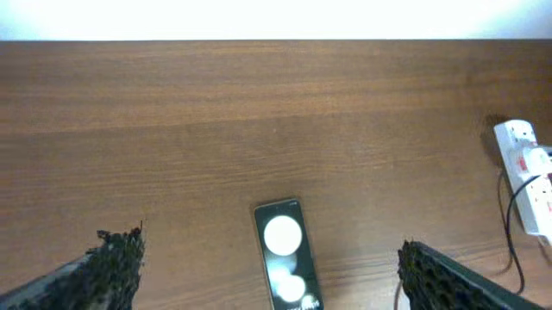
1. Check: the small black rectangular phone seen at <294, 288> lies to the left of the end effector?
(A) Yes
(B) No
(B)
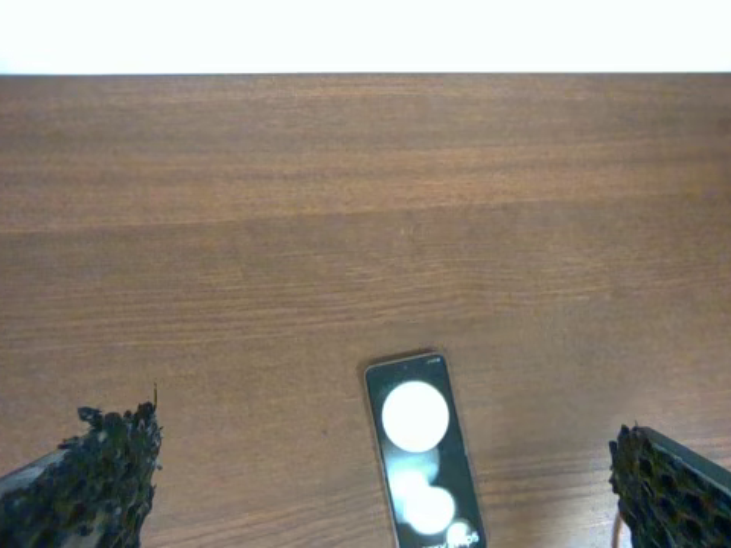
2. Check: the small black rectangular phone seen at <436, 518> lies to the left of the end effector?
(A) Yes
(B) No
(B)
